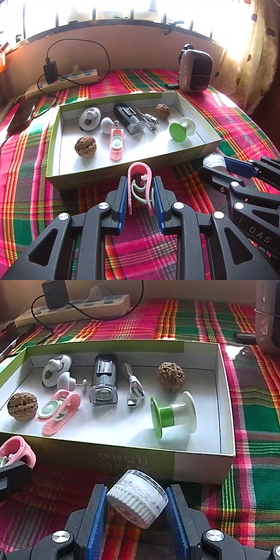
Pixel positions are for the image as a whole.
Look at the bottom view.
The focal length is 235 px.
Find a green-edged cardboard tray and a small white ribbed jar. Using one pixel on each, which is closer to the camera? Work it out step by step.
Green-edged cardboard tray: at (166, 461), depth ≈ 14.7 cm
Small white ribbed jar: at (137, 502), depth ≈ 10.3 cm
Depths: 10.3 < 14.7
Closer: small white ribbed jar
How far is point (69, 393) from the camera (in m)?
0.212
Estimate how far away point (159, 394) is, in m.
0.228
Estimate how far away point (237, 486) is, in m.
0.155
